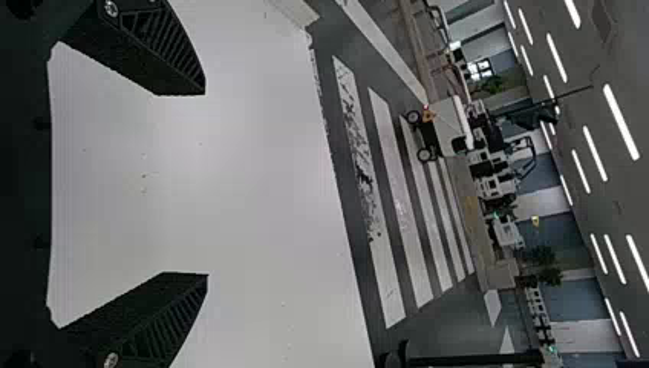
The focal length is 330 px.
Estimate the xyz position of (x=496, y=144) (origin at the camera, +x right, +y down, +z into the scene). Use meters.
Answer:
(4.644, -1.047, 9.210)

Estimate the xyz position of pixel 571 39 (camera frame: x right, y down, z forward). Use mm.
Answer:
(4496, -2665, 6121)

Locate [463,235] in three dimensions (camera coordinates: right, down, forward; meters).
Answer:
(2.340, 0.927, 5.824)

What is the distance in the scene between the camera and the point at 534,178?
44.903ft

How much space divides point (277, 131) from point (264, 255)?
0.207 metres

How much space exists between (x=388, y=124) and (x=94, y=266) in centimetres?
368.4

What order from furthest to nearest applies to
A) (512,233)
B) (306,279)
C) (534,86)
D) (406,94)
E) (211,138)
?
(534,86) > (512,233) > (406,94) > (306,279) > (211,138)

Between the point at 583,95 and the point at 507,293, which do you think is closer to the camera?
the point at 583,95

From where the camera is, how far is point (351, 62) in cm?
330.5

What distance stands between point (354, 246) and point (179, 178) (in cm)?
199.4

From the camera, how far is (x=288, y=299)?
44.7cm

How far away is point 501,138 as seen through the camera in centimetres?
920.6

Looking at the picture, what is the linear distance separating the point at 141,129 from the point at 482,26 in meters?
16.467

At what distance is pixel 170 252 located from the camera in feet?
1.060

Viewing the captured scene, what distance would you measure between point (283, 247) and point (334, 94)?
7.812ft

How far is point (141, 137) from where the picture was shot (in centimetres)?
33.1

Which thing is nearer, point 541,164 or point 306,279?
point 306,279

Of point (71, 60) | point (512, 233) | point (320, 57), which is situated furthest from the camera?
point (512, 233)

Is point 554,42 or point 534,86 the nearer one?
point 554,42

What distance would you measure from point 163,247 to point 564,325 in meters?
15.708

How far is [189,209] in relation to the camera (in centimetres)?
35.5

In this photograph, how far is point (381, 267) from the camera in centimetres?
257.0

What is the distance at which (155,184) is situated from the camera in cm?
33.0
